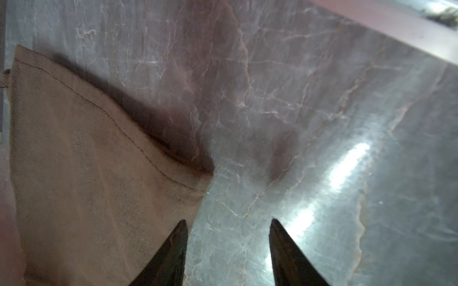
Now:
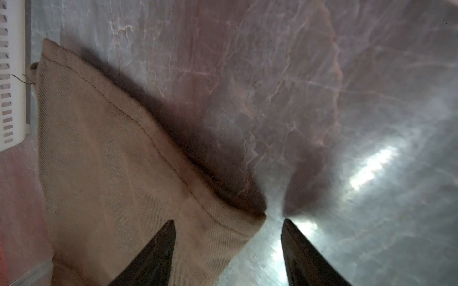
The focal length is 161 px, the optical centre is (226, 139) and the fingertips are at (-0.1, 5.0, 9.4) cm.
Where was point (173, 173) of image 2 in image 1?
[133, 145]
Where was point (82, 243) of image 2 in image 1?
[56, 248]
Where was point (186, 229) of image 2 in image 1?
[149, 199]
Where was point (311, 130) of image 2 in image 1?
[235, 95]
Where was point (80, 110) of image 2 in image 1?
[51, 106]
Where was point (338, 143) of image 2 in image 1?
[254, 102]
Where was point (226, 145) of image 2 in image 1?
[177, 119]
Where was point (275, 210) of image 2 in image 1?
[220, 169]
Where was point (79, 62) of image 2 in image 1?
[49, 62]
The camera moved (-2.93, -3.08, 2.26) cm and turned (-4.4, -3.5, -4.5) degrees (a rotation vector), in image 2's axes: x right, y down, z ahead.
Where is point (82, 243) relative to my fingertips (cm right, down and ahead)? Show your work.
In image 1: (56, 248)
Lens distortion: small
Without the rotation = (56, 248) rotated by (4.4, 3.5, 4.5) degrees = (75, 214)
Disparity in y = 214 − 243 = -29 px
Pixels from centre = 214 − 139 = 75 px
Depth = (focal length × move down − pixels from centre × move ahead) ÷ disparity = (161 × (-3.08) − 75 × 2.26) ÷ (-29) = (-495.88 − 169.5) ÷ (-29) = -665.38 ÷ (-29) = 22.9 cm
Right of the camera ≈ -20.4 cm
Down from the camera ≈ 14.0 cm
From the fingertips = (right, down, depth) − fingertips = (-20.4, 14.0, 22.9) − (-0.1, 5.0, 9.4) = (-20.3, 9.0, 13.5) cm
Would the fingertips close on that exact spot? no
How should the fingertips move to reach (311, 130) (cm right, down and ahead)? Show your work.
In image 1: (235, 95)
Lens distortion: small
Without the rotation = (235, 95) rotated by (4.4, 3.5, 4.5) degrees = (249, 82)
Disparity in x = 249 − 311 = -62 px
Pixels from centre = 249 − 226 = 23 px
Depth = (focal length × move right − pixels from centre × move ahead) ÷ disparity = (161 × (-2.93) − 23 × 2.26) ÷ (-62) = (-471.73 − 51.98) ÷ (-62) = -523.71 ÷ (-62) = 8.4 cm
Right of the camera = (x − centre x) × depth ÷ focal length = (311 − 226) × 8.4 ÷ 161 = 4.4 cm
Down from the camera = (y − centre y) × depth ÷ focal length = (130 − 139) × 8.4 ÷ 161 = -0.5 cm
From the fingertips = (right, down, depth) − fingertips = (4.4, -0.5, 8.4) − (-0.1, 5.0, 9.4) = (4.5, -5.5, -1.0) cm
Would the fingertips close on that exact spot? no
